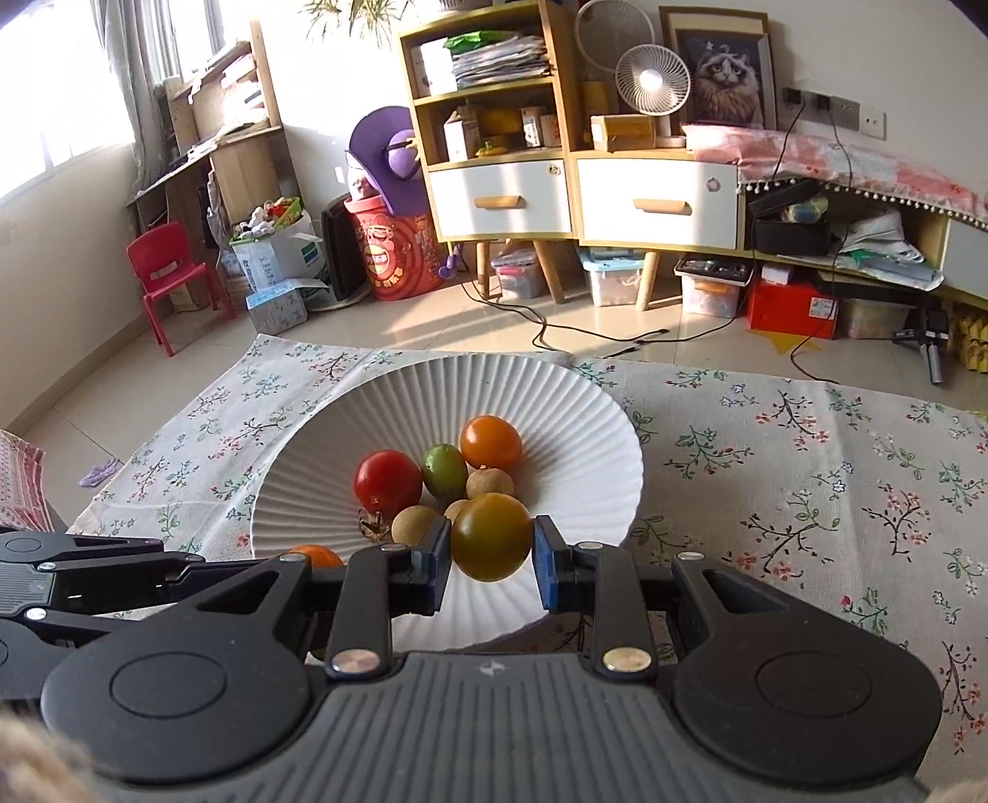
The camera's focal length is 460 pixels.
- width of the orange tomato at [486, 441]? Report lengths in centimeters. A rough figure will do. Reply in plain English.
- About 3 cm.
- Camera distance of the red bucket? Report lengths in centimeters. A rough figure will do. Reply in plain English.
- 129 cm or so.
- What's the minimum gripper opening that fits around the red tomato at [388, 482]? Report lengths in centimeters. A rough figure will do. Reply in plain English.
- It's about 4 cm across.
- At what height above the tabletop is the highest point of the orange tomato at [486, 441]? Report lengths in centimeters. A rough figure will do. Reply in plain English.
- Its top is 4 cm up.
